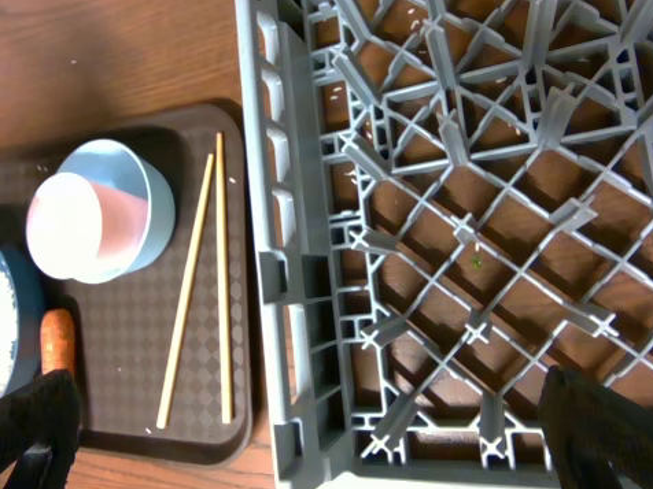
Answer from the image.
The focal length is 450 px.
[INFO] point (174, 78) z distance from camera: 40.3 cm.
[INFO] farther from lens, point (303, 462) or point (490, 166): Point (490, 166).
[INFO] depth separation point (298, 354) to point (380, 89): 5.3 cm.
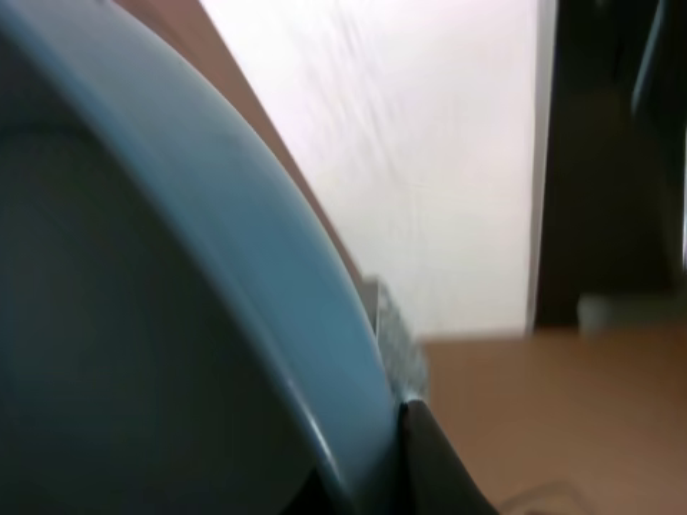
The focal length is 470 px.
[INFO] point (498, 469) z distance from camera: 106.4 cm.
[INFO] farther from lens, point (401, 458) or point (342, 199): Point (342, 199).
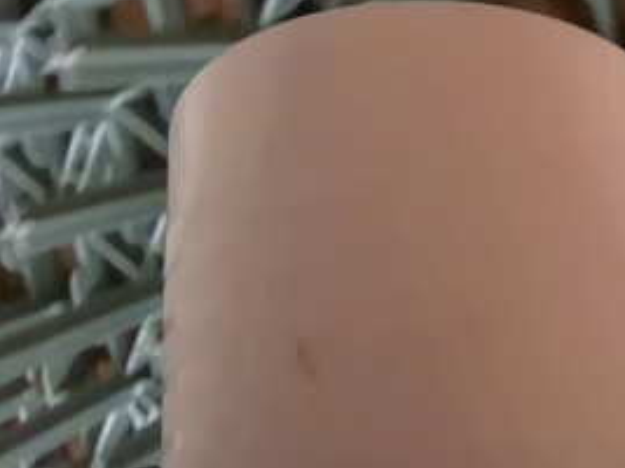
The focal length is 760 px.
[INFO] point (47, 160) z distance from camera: 32.4 cm.
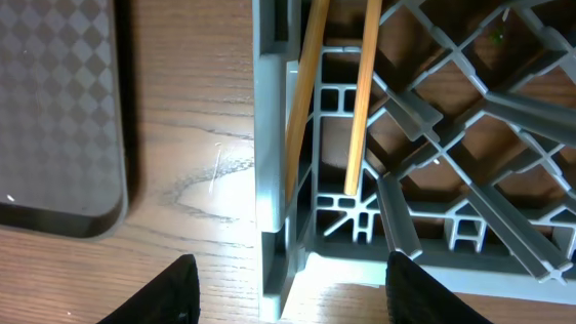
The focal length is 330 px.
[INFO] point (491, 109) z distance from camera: 16.9 cm.
